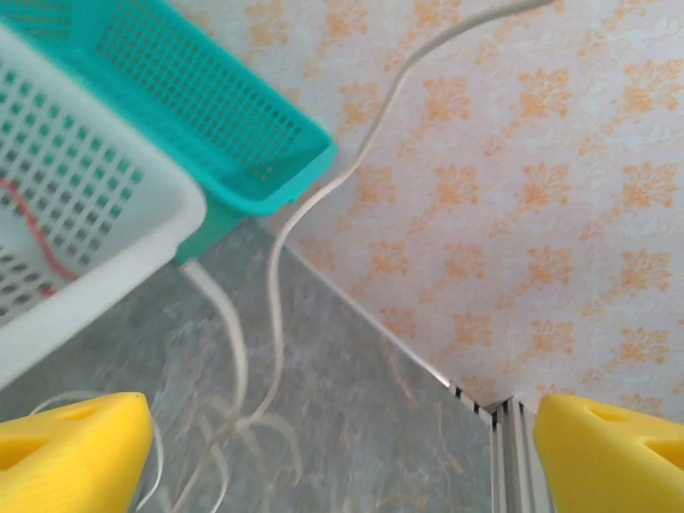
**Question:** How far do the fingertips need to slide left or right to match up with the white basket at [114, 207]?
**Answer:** left 14.6 cm

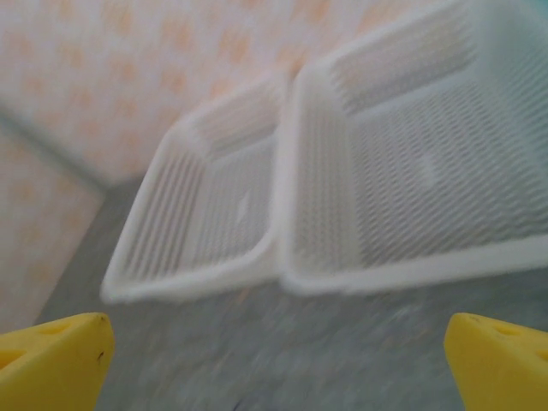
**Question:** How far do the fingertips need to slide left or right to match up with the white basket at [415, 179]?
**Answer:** right 15.9 cm

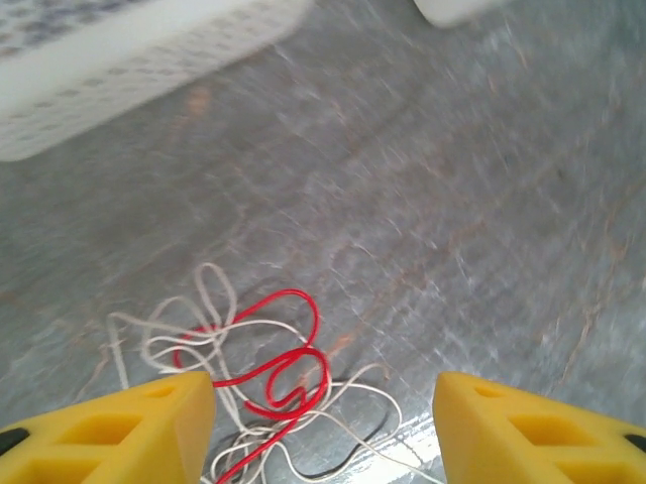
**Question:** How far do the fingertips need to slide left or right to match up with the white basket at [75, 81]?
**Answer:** left 8.2 cm

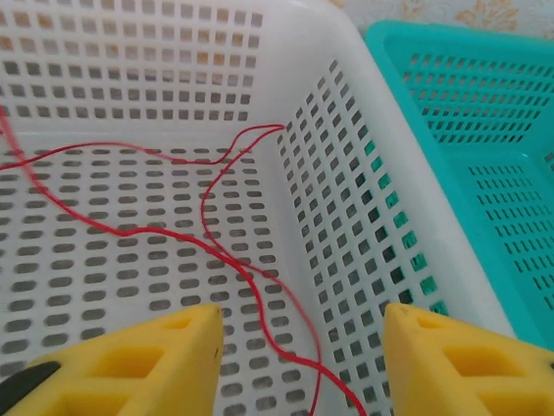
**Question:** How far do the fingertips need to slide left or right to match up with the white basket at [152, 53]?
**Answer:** left 9.2 cm

